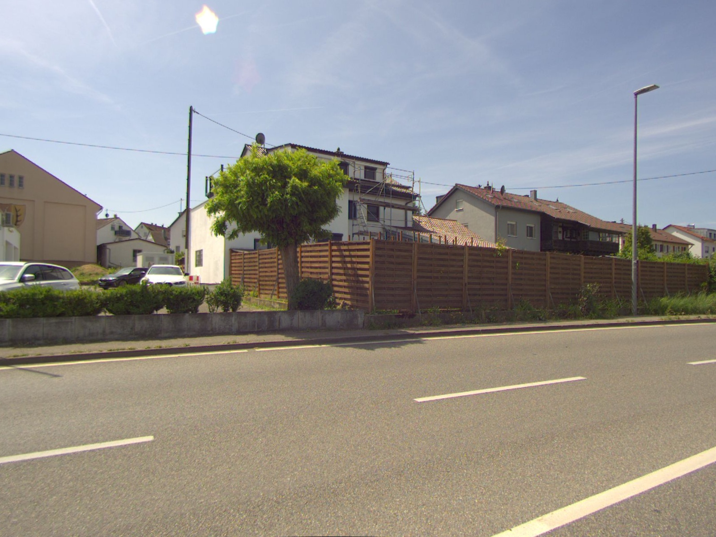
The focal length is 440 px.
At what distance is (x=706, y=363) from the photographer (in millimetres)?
8001

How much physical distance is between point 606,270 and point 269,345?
1402 cm

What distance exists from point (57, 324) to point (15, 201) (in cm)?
4674

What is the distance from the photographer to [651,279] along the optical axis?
18669 mm

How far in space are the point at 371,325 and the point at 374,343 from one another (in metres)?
1.93

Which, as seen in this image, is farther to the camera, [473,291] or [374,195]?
[374,195]

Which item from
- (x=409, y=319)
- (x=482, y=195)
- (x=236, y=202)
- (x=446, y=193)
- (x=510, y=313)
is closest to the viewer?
(x=236, y=202)

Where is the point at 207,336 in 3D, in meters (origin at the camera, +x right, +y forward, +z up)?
(-2.95, 8.50, -1.28)

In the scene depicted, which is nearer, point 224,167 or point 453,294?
point 224,167

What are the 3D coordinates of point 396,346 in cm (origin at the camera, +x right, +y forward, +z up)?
(76, 886, -150)

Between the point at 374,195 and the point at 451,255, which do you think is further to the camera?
the point at 374,195

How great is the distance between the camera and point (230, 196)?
10102 millimetres

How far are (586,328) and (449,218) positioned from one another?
86.2ft

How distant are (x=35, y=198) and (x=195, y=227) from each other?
31781 millimetres

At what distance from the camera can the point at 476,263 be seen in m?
13.3

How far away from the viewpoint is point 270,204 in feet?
32.0

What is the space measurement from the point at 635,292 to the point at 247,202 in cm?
1580

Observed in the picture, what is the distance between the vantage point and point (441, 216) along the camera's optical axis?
122 feet

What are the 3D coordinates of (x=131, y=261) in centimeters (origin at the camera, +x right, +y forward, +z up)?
(-2895, 5494, 86)

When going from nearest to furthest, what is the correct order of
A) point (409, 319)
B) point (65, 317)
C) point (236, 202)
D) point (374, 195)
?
1. point (65, 317)
2. point (236, 202)
3. point (409, 319)
4. point (374, 195)

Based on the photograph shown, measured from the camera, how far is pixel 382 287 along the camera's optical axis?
11485 mm

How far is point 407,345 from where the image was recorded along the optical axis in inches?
347

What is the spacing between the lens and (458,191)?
143 ft
